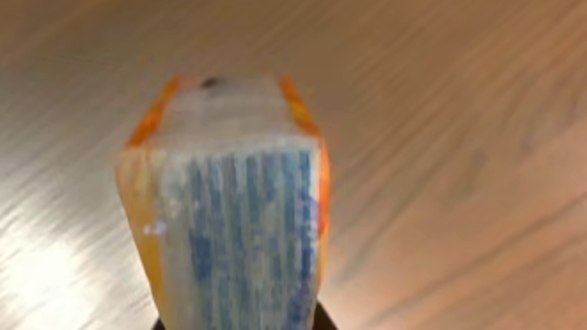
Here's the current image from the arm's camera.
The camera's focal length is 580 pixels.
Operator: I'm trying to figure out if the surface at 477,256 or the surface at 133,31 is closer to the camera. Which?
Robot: surface at 133,31
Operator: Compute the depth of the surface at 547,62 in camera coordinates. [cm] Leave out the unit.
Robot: 29.2
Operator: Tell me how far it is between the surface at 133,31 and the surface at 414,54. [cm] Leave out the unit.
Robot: 12.4
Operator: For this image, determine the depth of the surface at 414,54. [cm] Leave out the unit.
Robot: 26.0
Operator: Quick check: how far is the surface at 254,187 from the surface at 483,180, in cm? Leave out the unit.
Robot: 26.3
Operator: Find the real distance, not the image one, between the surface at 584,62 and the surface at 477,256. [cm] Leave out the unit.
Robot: 11.4
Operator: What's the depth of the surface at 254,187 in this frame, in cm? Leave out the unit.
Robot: 6.6
